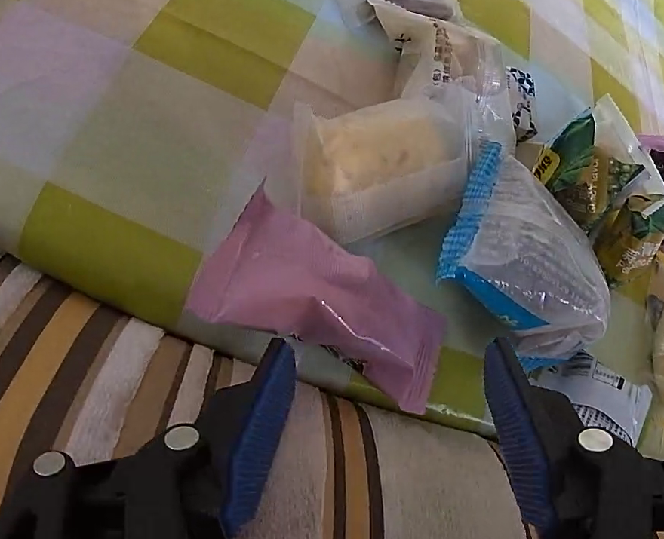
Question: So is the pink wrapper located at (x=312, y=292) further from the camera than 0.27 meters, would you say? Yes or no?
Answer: No

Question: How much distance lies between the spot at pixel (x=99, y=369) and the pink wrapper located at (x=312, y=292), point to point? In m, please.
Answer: ~0.06 meters

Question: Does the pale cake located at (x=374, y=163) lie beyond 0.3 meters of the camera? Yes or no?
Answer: No

